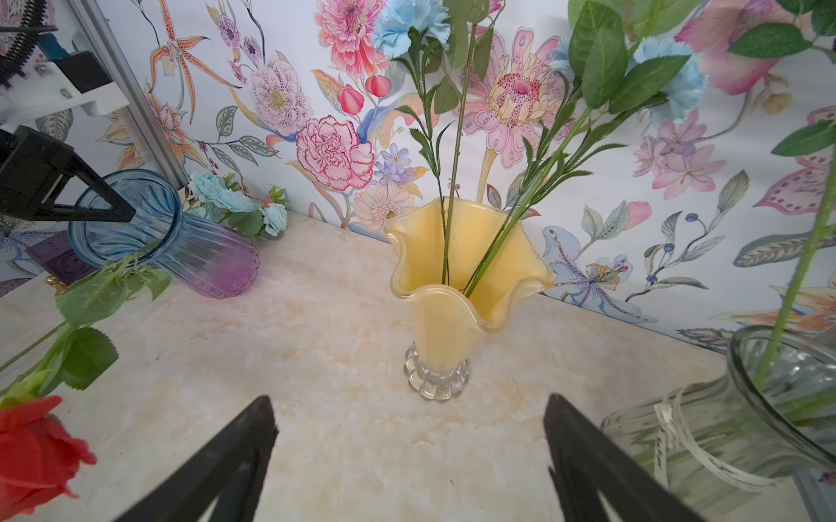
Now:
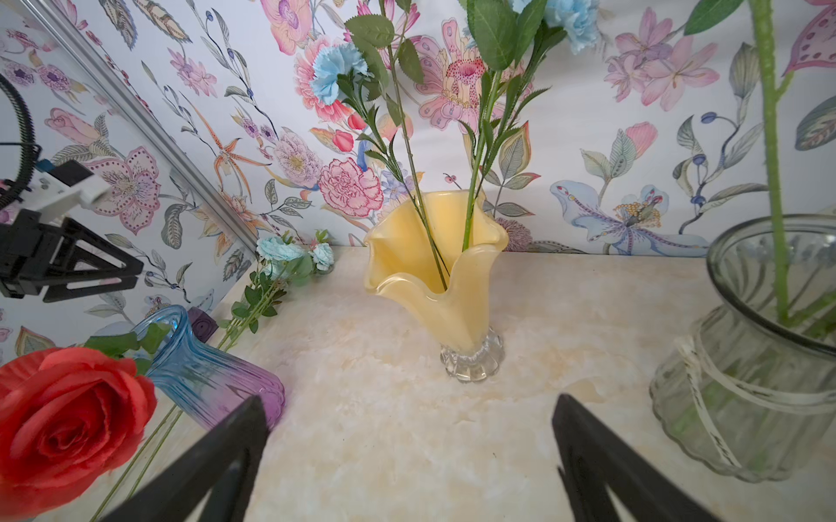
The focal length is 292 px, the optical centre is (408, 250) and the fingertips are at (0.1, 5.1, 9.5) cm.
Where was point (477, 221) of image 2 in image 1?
[521, 251]
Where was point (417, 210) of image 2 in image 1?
[442, 213]
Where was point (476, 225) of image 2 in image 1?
[519, 254]
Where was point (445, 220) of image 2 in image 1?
[469, 234]
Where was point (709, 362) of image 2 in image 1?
[688, 433]
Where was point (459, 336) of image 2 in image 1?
[454, 358]
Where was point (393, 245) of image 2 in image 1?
[414, 244]
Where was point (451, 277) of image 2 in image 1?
[502, 306]
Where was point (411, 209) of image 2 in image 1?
[437, 211]
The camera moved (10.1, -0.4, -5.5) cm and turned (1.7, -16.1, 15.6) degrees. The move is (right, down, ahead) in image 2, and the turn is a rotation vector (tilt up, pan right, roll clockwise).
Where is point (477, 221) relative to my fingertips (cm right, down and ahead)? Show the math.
Match in image 1: (521, 251)
Lens distortion: small
Corrected for the turn = (521, 251) rotated by (-1.7, 16.1, -15.6) degrees = (625, 213)
Shift in x = 625 - 477 = 148 px
Pixels from centre = 625 - 408 = 217 px
Depth = (focal length × move right - pixels from centre × move ahead) / shift = (292 × 10.1 - 217 × (-5.5)) / 148 = (2949.2 - (-1193.5)) / 148 = 4142.7 / 148 = 28.0 cm
Right of the camera ≈ 6.7 cm
Down from the camera ≈ -2.6 cm
Offset = (right, down, depth) - fingertips = (6.7, -2.6, 28.0) - (0.1, 5.1, 9.5) = (6.6, -7.7, 18.5) cm
Between the fingers? no
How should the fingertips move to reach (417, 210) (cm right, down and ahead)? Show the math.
Match in image 1: (442, 213)
Lens distortion: small
Corrected for the turn = (442, 213) rotated by (-1.7, 16.1, -15.6) degrees = (518, 199)
Shift in x = 518 - 417 = 101 px
Pixels from centre = 518 - 408 = 110 px
Depth = (focal length × move right - pixels from centre × move ahead) / shift = (292 × 10.1 - 110 × (-5.5)) / 101 = (2949.2 - (-605)) / 101 = 3554.2 / 101 = 35.2 cm
Right of the camera ≈ 1.1 cm
Down from the camera ≈ -4.5 cm
Offset = (right, down, depth) - fingertips = (1.1, -4.5, 35.2) - (0.1, 5.1, 9.5) = (1.0, -9.6, 25.7) cm
Between the fingers? no
